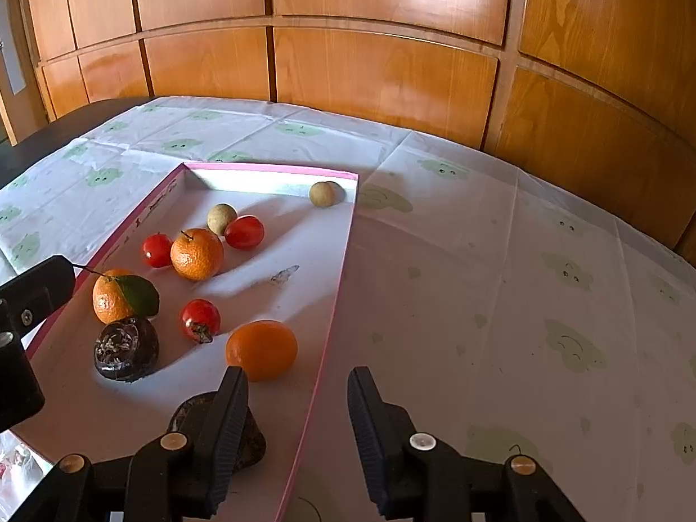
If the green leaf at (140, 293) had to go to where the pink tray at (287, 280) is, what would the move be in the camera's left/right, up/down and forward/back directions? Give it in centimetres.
9.7 cm right; 0.9 cm up; 4.0 cm forward
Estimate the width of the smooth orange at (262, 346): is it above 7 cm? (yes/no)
no
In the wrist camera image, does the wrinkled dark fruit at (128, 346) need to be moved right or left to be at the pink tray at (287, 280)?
right
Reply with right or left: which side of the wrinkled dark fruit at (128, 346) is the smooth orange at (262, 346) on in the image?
right
